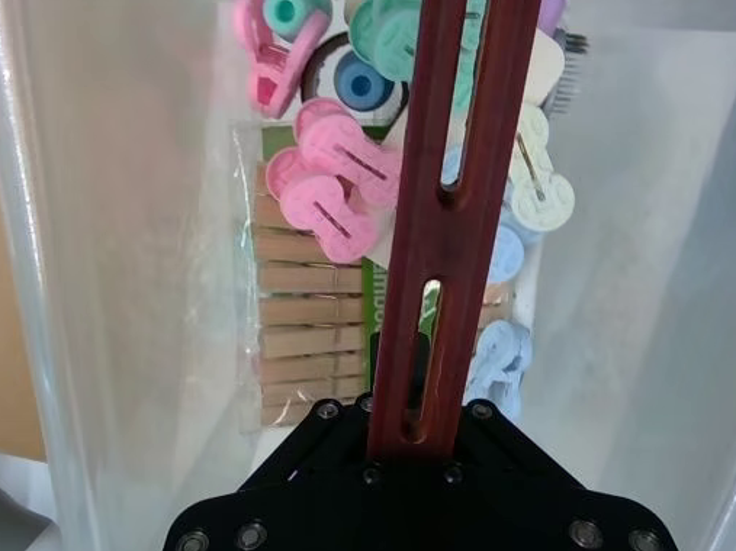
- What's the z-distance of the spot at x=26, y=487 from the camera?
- Roughly 0.626 m.
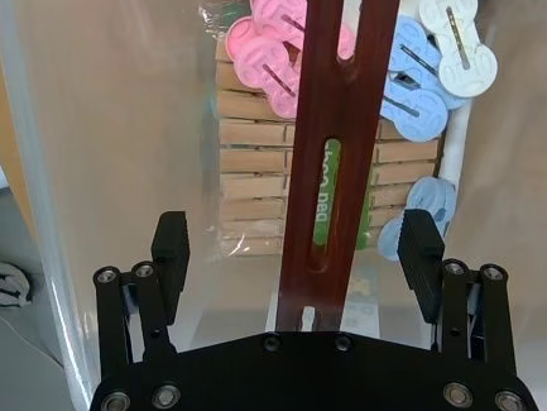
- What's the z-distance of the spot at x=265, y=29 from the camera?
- Roughly 0.222 m.
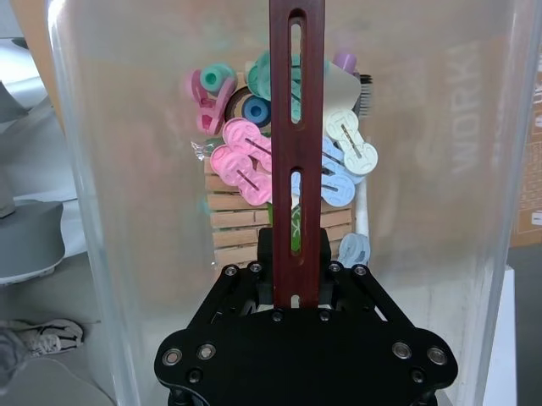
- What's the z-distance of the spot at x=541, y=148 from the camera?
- Roughly 0.411 m.
